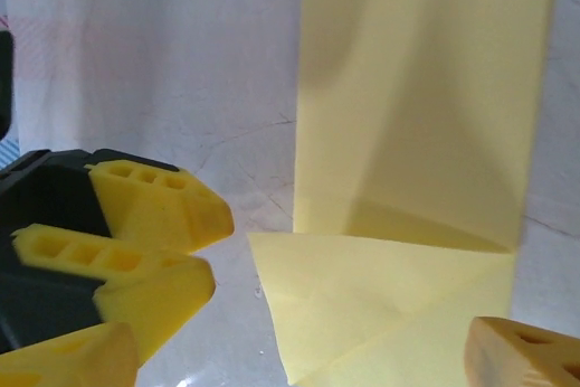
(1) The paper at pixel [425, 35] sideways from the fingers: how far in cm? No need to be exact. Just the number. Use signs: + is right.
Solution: +4
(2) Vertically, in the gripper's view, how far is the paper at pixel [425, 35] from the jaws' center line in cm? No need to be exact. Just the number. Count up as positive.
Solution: +5
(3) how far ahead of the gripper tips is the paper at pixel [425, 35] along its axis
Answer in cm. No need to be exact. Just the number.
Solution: 9
